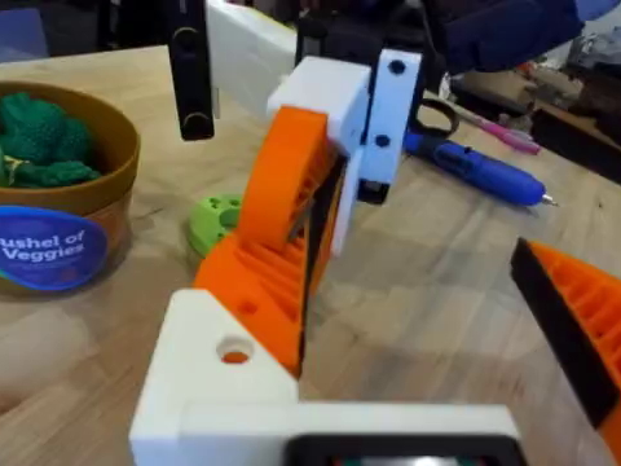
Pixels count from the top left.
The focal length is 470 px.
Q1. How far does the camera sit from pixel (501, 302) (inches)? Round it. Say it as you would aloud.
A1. Nineteen inches.

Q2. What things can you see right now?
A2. I can see a labelled tub with green toy vegetables, a round green object with holes, a blue pen-like tool, something pink, and orange, white and black gripper parts.

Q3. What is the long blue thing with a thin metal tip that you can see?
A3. It's a blue pen-like tool with a narrow metal tip, lying on its side.

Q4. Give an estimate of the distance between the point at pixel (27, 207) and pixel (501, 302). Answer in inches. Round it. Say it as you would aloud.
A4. Sixteen inches.

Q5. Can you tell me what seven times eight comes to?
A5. Seven times eight is fifty-six.

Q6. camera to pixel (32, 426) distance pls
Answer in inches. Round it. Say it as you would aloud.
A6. Ten inches.

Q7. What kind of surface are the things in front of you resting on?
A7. A light wooden tabletop.

